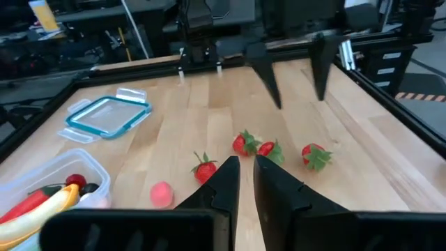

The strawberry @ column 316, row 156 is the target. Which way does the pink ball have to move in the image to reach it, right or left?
Right

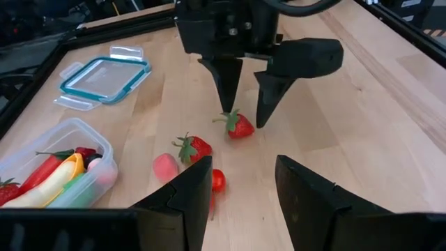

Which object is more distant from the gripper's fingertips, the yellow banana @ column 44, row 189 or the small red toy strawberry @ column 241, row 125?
The yellow banana

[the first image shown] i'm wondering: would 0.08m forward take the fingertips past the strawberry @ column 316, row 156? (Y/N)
N

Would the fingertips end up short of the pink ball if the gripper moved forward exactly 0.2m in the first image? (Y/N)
N

